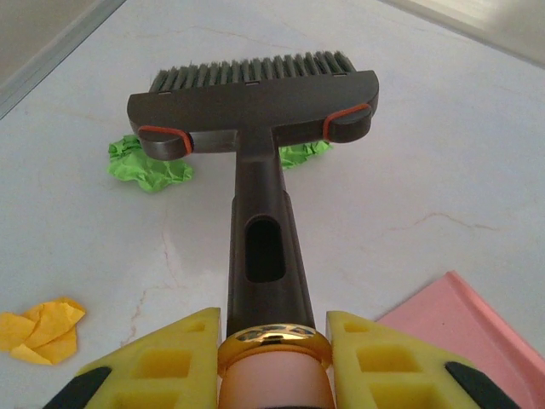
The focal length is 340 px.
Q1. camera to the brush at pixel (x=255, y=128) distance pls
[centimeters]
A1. about 16.1 centimeters

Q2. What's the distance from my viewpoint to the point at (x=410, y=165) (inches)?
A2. about 13.6 inches

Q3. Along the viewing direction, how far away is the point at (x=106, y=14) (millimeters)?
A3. about 373 millimeters

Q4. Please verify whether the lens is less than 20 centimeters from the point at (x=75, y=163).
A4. no

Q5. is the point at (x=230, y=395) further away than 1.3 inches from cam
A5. yes

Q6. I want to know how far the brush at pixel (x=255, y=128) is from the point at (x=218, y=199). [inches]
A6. about 5.7 inches

